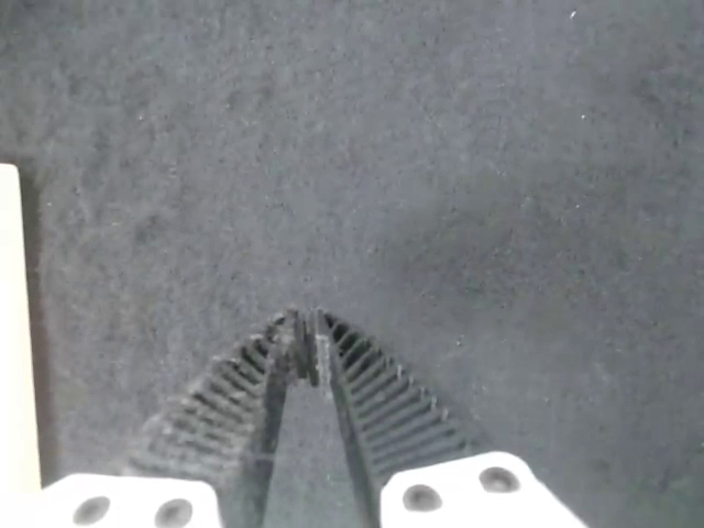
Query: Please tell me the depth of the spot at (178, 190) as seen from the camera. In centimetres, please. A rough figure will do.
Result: 16
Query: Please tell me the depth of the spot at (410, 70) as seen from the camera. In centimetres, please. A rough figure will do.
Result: 16
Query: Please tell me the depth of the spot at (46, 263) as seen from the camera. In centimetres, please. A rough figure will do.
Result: 16
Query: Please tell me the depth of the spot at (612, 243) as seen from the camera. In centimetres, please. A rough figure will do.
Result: 17
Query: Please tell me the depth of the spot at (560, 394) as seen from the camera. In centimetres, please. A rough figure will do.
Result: 17
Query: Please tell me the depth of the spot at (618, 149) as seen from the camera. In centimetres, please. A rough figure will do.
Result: 17
